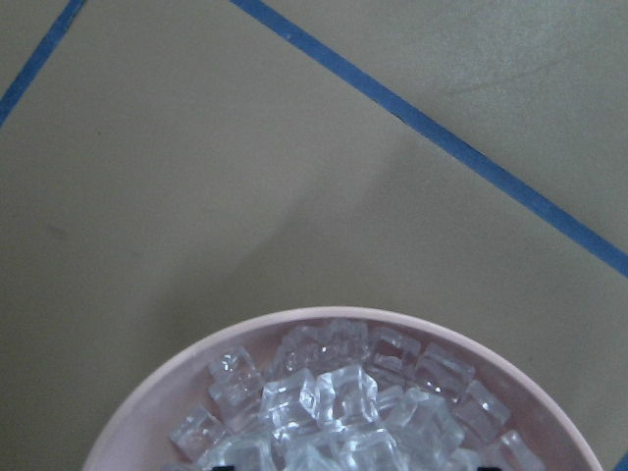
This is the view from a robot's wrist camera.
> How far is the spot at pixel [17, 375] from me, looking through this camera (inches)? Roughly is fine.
11
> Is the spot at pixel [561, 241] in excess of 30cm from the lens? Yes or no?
no
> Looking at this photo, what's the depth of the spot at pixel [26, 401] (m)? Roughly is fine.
0.27
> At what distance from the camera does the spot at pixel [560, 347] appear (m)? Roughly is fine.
0.25
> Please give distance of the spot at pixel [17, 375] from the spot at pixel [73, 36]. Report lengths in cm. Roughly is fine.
20
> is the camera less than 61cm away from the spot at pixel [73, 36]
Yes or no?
yes
